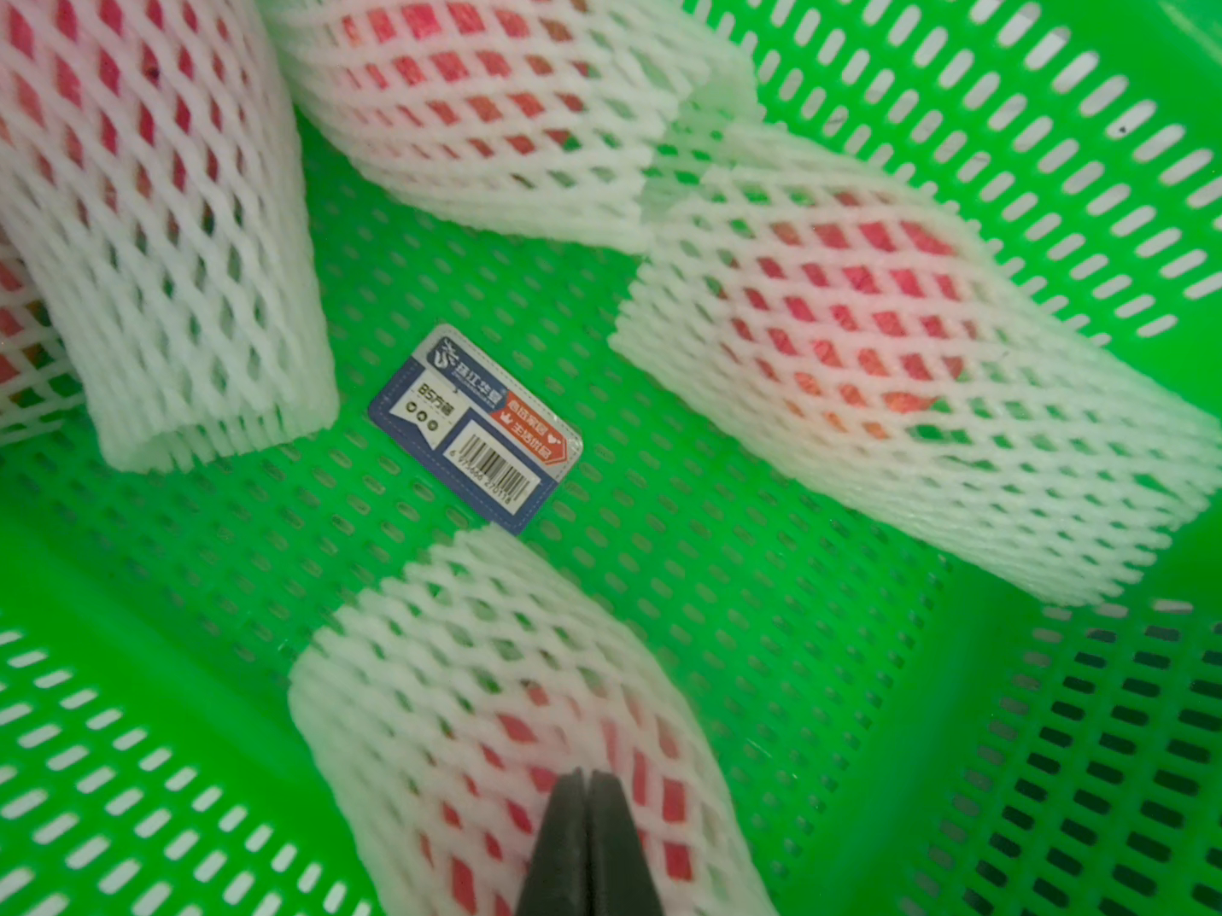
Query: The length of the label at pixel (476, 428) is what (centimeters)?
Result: I'd put the label at pixel (476, 428) at 5.4 centimeters.
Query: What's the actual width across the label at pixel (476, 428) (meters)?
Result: Maybe 0.034 meters.
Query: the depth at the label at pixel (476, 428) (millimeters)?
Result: Roughly 163 millimeters.
